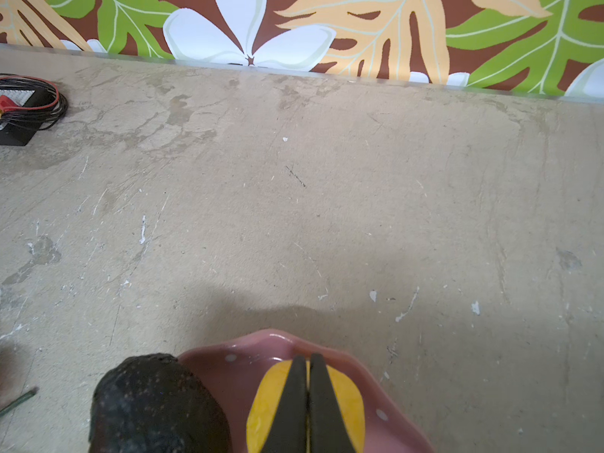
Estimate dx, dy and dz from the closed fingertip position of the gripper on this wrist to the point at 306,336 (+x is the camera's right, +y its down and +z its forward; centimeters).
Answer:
(0.3, 2.1, 8.1)

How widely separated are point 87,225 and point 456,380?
0.307 meters

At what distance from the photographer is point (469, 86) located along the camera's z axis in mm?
315

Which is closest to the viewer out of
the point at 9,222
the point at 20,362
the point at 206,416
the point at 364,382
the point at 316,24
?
the point at 206,416

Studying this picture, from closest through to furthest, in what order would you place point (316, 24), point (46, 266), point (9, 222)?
point (46, 266) < point (9, 222) < point (316, 24)

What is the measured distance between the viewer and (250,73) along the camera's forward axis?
311 millimetres

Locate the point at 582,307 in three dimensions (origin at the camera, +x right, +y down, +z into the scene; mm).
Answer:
(197, 53, 176)

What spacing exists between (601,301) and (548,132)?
158 millimetres

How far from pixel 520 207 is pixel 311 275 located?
0.608 feet

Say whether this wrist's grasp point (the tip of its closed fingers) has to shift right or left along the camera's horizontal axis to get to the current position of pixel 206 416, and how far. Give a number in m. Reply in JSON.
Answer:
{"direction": "left", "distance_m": 0.042}

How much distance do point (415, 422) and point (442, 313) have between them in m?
0.067

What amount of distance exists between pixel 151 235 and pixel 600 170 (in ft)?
1.314

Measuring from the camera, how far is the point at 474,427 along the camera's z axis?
0.150 meters

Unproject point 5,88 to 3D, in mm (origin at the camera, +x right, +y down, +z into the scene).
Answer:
(-331, -144, 286)

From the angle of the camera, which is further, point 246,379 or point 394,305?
point 394,305

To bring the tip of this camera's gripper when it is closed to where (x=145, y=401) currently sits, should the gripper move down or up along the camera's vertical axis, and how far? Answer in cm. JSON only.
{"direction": "down", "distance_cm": 1.8}

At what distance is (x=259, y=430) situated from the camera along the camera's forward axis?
0.365 feet

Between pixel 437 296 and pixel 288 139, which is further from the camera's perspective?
pixel 288 139

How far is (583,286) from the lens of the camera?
182mm

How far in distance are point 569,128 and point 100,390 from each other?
16.19 inches

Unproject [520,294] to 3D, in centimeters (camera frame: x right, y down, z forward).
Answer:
(15.8, 4.6, 18.2)

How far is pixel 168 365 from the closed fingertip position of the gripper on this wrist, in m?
0.068

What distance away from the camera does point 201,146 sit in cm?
25.9

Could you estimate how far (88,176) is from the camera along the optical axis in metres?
0.248

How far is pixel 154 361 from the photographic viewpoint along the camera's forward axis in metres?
0.117

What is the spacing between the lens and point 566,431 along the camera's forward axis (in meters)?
0.147

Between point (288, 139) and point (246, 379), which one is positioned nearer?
point (246, 379)
